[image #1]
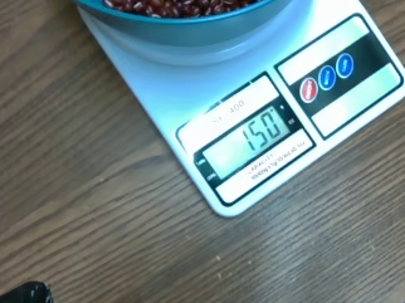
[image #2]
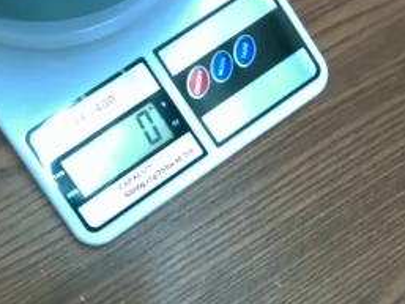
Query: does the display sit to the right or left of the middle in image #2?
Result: left
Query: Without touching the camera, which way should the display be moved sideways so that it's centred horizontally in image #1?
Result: left
